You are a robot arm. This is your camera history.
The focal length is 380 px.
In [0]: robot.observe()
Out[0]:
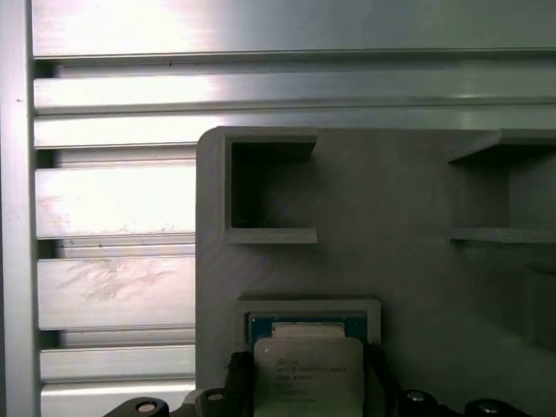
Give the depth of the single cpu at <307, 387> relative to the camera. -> Estimated at 14.6 cm.
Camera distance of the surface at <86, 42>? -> About 17.2 cm.
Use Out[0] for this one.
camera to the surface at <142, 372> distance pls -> It's about 16.7 cm away.
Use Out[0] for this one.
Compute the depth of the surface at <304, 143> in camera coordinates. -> 12.9 cm or so.
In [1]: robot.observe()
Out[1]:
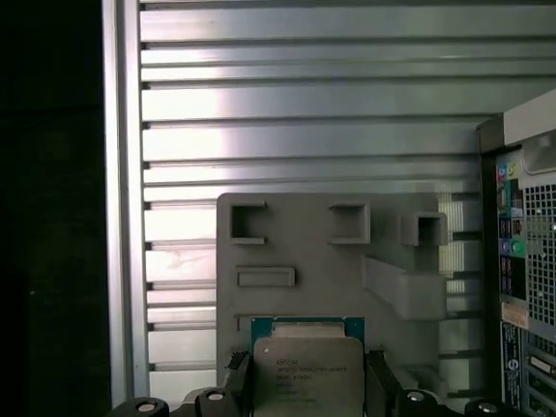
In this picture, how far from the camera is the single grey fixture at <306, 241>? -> 37.2 cm from the camera.
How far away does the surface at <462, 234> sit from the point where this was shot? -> Somewhere near 38.1 cm.
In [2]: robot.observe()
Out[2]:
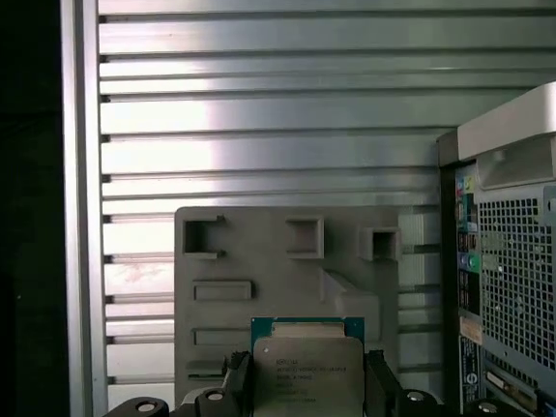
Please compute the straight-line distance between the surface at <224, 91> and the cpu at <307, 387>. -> Best guess: 30.8 cm.
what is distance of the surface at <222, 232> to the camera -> Its depth is about 37.4 cm.
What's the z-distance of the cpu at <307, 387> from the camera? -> 14.5 cm.
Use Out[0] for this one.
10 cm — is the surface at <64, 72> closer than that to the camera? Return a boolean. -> False
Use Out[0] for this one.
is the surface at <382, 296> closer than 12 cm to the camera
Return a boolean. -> False
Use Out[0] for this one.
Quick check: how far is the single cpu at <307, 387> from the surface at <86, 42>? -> Around 17.5 cm, point to point.
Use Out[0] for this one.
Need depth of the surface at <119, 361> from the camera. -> It's 16.8 cm away.
